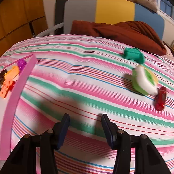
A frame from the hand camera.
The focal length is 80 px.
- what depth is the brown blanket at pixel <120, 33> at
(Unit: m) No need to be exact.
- 0.28 meters
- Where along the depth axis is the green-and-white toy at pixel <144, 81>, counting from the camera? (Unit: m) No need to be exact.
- 0.12 meters
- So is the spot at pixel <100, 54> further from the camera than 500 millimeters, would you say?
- No
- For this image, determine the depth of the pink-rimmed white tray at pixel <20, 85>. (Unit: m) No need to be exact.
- 0.15 meters
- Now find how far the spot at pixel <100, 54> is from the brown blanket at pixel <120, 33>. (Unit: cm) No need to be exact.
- 18 centimeters
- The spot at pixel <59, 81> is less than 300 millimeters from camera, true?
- Yes
